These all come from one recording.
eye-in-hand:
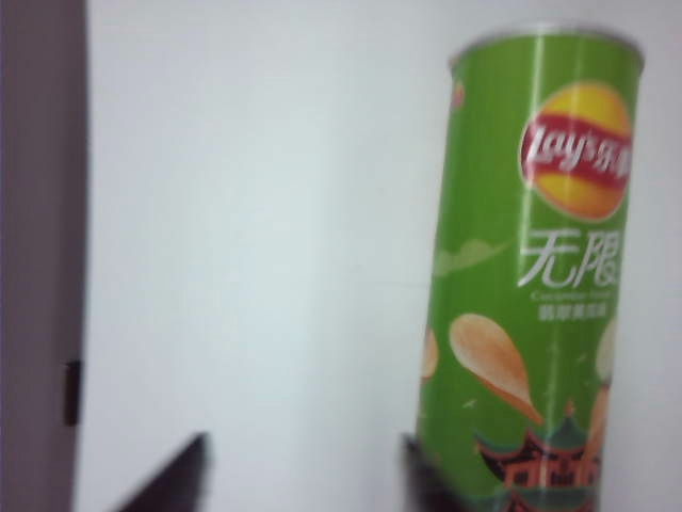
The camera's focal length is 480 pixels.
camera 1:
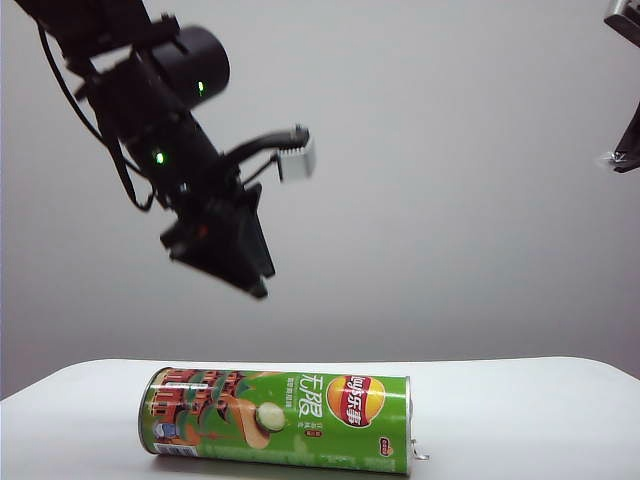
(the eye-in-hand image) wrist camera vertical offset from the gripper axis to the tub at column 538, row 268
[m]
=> 0.010 m up.
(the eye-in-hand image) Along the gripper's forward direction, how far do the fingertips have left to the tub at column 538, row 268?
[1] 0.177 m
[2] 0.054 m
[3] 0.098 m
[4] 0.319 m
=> 2
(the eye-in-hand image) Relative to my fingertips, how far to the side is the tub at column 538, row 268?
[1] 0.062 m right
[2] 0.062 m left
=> 1
